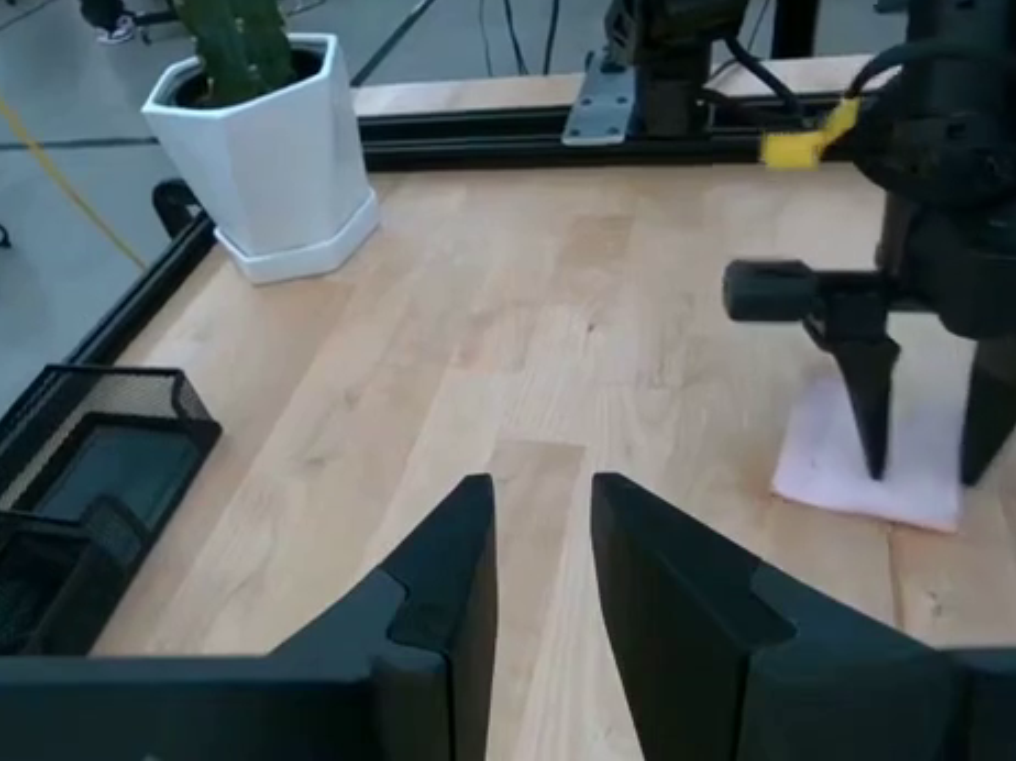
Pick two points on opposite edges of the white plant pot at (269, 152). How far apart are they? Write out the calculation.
Physical size: about 12.5 cm
Edges: (189, 181), (360, 142)
Size in pixels = sqrt((360 - 189)^2 + (181 - 142)^2) = 175 px
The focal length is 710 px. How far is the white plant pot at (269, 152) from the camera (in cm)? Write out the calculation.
Depth = focal length * physical size / size in pixels = 710 * 12.5 / 175 = 50.7 cm
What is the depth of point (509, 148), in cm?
58.6
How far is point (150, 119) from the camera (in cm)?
46.9
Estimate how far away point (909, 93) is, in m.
0.269
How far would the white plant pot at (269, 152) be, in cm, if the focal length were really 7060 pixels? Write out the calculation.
Depth = focal length * physical size / size in pixels = 7060 * 12.5 / 175 = 504.3 cm
